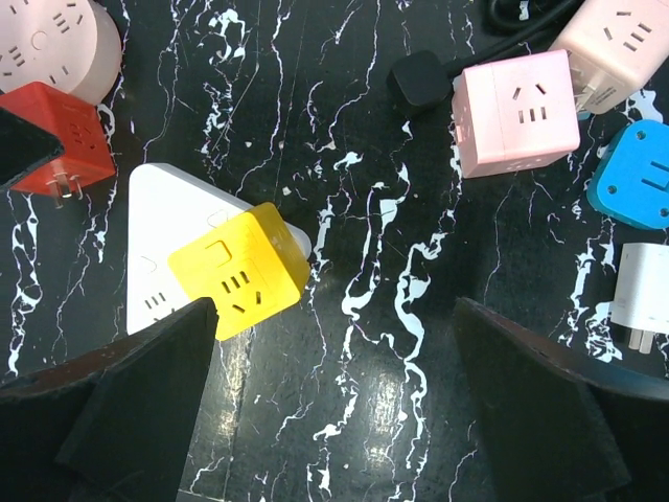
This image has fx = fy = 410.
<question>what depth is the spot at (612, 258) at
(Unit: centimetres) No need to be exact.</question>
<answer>29 cm.</answer>
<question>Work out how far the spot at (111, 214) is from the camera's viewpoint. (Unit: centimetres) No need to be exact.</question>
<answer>34 cm.</answer>
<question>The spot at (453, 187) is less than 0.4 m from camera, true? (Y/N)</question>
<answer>Y.</answer>
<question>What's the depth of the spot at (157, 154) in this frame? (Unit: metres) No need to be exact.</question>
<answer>0.33 m.</answer>
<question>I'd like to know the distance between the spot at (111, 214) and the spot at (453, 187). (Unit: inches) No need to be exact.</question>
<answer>11 in.</answer>
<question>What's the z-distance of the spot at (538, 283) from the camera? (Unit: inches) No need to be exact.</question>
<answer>12 in.</answer>
